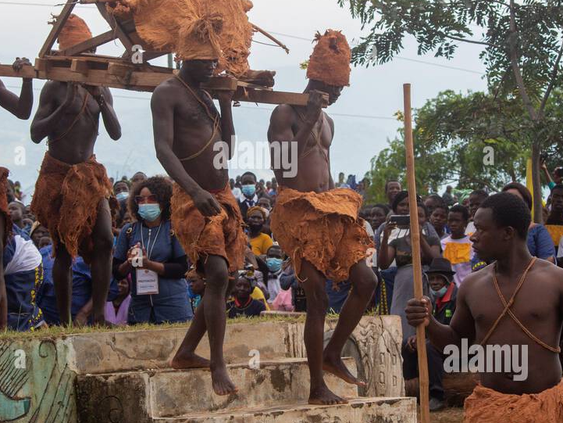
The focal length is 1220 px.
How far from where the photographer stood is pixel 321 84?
7875 mm

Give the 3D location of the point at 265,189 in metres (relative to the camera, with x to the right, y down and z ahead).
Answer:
(-0.26, -0.35, 19.50)

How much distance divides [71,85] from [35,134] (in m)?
0.43

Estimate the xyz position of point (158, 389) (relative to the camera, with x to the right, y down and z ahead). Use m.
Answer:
(-0.74, 1.07, 7.35)

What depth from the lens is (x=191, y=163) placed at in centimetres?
753

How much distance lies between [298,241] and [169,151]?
985 millimetres

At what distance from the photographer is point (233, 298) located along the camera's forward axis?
11.5m

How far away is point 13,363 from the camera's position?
24.1 feet

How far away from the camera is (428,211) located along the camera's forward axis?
12286 mm

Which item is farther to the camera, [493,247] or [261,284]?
[261,284]

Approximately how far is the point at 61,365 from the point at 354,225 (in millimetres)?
2015

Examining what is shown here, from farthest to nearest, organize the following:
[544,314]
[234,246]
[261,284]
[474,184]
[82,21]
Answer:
[474,184] → [261,284] → [82,21] → [234,246] → [544,314]

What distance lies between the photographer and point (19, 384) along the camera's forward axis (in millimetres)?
7375

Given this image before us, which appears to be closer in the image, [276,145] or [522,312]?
[522,312]

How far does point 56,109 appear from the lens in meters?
8.58

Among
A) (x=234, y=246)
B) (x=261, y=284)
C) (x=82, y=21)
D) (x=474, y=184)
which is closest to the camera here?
(x=234, y=246)

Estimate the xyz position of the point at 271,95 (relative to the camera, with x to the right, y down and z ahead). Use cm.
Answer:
(-7, -77, 814)

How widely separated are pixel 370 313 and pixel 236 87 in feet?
9.61

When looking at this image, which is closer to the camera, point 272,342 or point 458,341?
point 458,341

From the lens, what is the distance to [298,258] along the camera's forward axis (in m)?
7.55

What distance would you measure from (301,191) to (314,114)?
1.65 ft

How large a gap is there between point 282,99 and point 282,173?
2.04ft

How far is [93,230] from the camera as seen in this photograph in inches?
341
